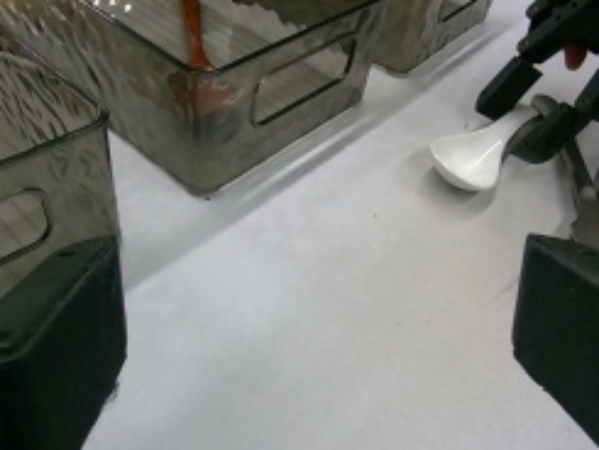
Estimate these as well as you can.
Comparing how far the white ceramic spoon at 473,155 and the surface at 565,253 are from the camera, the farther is the white ceramic spoon at 473,155.
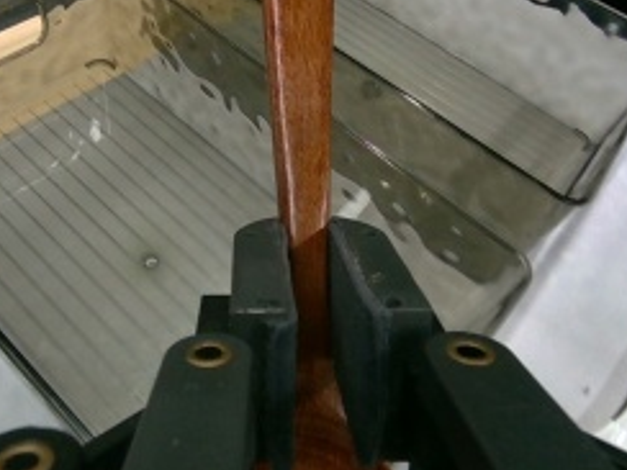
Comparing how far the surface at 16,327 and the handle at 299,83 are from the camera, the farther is the surface at 16,327.
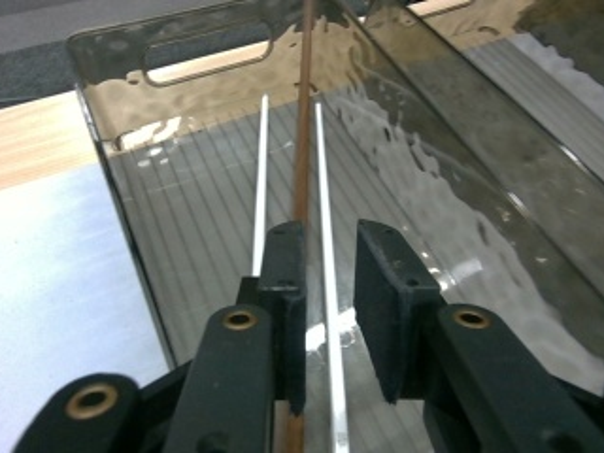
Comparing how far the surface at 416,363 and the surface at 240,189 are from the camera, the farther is the surface at 240,189.
